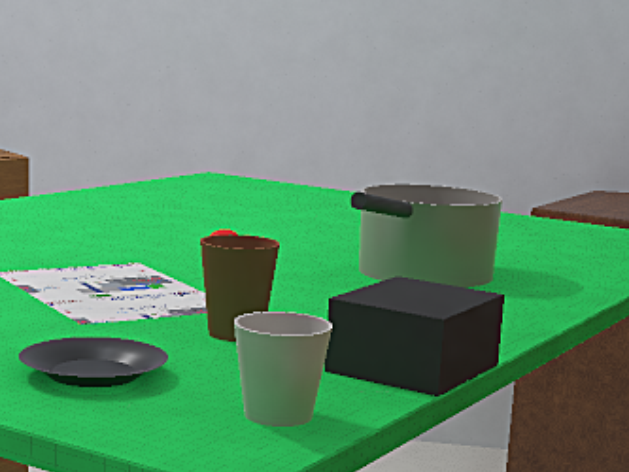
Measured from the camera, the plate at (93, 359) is 1.28 meters away.
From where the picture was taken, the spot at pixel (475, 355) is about 1.30 meters away.
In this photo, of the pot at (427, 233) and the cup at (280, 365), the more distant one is the pot.
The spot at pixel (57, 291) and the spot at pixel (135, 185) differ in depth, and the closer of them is the spot at pixel (57, 291).
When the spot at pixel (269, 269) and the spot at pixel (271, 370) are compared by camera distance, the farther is the spot at pixel (269, 269).
